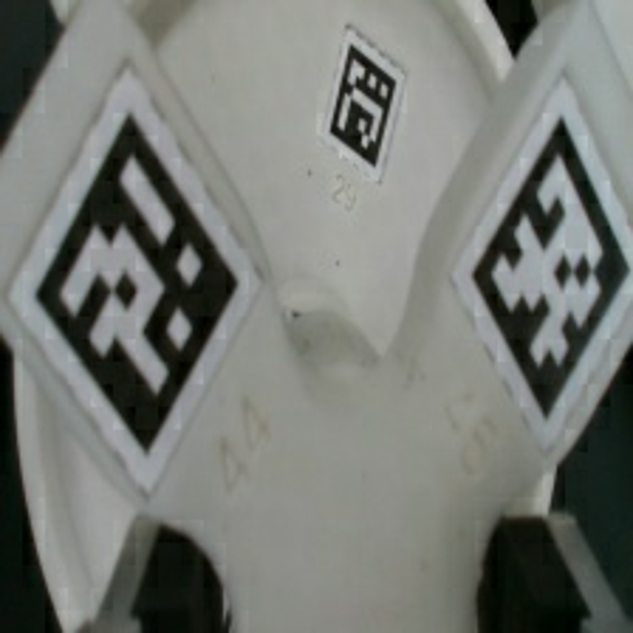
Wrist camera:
[request] Looking at this photo, what's the depth of the surface at x=428, y=196? (Unit: centimeters) No need to be exact. Write numbers in words.
[reply] Eighteen centimetres.
[request] Looking at this photo, what's the depth of the surface at x=391, y=450? (Unit: centimeters) No need to be exact. Write numbers in words.
[reply] Six centimetres.
[request] Looking at this photo, what's the depth of the surface at x=478, y=278? (Unit: centimeters) No need to be exact. Write numbers in words.
[reply] Six centimetres.
[request] Looking at this photo, what's the depth of the surface at x=72, y=405? (Unit: centimeters) No need to be exact. Write numbers in words.
[reply] Six centimetres.
[request] Looking at this photo, what's the depth of the surface at x=309, y=221? (Unit: centimeters) No need to be exact. Write numbers in words.
[reply] Seventeen centimetres.
[request] Looking at this photo, what's the depth of the surface at x=306, y=295? (Unit: centimeters) No need to be exact. Write numbers in words.
[reply] Seventeen centimetres.
[request] depth of the surface at x=600, y=309
(Unit: centimeters) No need to be exact. Write numbers in words.
[reply] Six centimetres.
[request] Please determine how far apart the surface at x=309, y=221 and the surface at x=478, y=278 are. (Unit: centimeters) No need to be exact. Write numbers in words.
[reply] Twelve centimetres.
